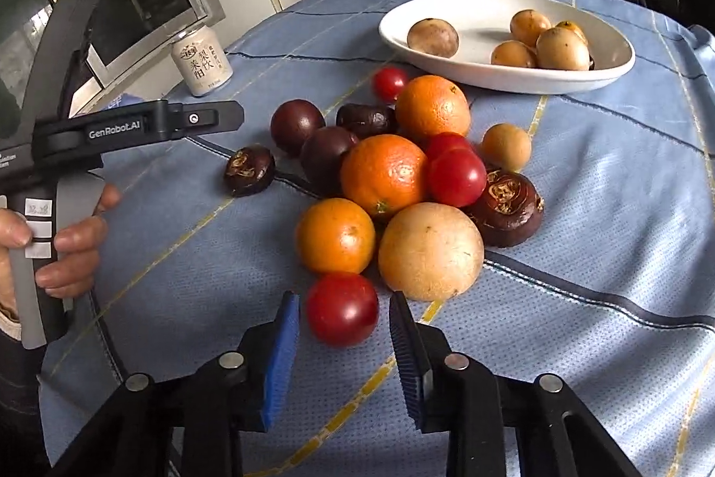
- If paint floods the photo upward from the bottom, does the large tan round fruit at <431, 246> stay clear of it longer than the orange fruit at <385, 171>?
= no
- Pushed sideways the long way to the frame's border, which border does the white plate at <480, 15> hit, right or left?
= left
